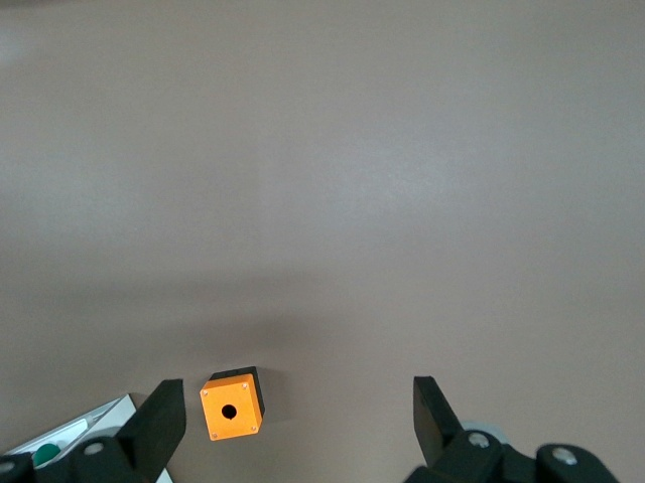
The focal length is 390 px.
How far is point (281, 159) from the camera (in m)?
0.590
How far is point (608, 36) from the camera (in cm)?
56.3
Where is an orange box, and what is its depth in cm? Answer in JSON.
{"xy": [232, 394], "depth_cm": 55.7}
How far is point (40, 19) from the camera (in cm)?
58.1
